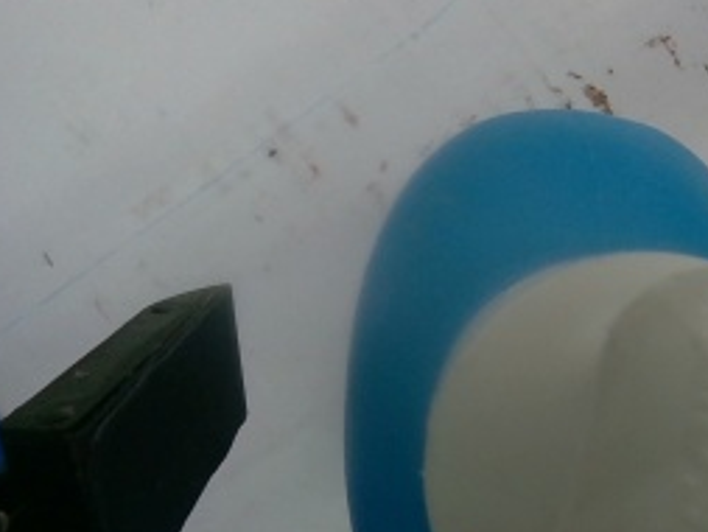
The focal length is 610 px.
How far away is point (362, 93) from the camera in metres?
0.229

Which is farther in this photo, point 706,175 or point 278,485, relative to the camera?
point 278,485

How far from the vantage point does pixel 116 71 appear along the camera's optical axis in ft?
0.789

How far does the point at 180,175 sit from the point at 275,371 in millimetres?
81

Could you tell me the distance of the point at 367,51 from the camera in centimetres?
22.8

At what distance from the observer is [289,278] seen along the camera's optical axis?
23.3cm

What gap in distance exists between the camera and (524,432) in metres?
0.038

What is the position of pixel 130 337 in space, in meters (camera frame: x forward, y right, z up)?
(0.084, -0.029, -0.009)

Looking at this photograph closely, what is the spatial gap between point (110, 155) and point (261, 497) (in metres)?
0.140

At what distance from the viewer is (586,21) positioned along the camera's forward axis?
218 millimetres

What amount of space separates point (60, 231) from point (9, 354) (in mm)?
50

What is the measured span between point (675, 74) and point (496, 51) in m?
0.068

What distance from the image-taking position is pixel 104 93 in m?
0.241

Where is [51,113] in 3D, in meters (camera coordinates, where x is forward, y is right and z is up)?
(0.244, -0.111, 0.057)

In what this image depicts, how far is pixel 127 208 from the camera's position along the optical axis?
240 millimetres

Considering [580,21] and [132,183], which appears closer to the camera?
[580,21]

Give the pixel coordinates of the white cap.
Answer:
(647,427)
